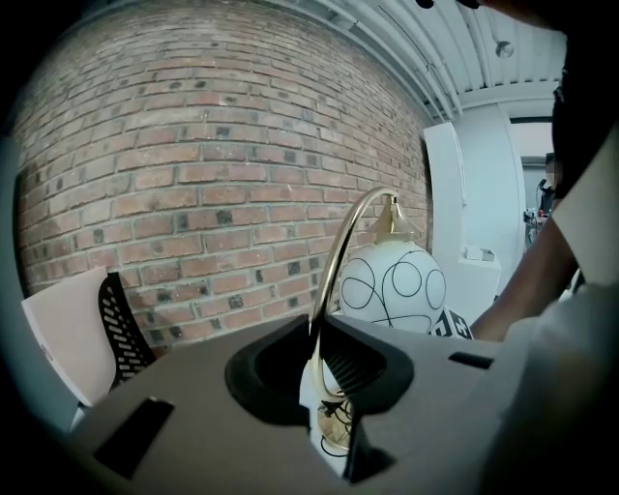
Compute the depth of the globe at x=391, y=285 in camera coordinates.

About 12.8 centimeters.

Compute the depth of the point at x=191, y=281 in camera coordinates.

About 30.9 centimeters.

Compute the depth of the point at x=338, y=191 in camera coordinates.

About 51.8 centimeters.

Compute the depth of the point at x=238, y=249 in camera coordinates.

About 36.6 centimeters.

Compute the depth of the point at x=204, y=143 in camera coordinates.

About 27.9 centimeters.

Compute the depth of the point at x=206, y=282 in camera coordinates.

About 32.9 centimeters.

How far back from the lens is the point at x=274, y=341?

6.7 centimeters, roughly.

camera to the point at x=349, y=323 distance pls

About 8.9 centimeters.

